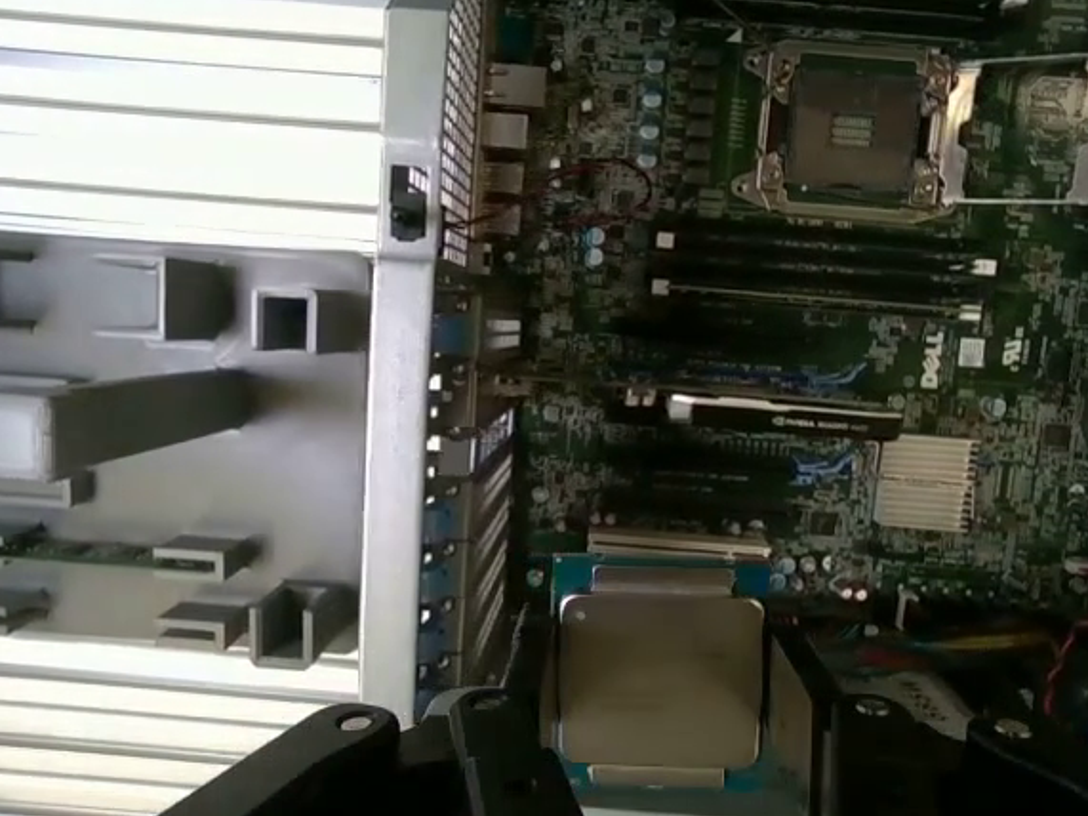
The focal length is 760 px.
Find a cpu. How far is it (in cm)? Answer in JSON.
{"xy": [660, 675], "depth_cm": 15.9}
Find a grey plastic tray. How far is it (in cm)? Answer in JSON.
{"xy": [185, 433], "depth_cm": 33.3}
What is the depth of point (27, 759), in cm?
41.5
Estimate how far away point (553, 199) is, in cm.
34.7
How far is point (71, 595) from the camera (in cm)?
39.3
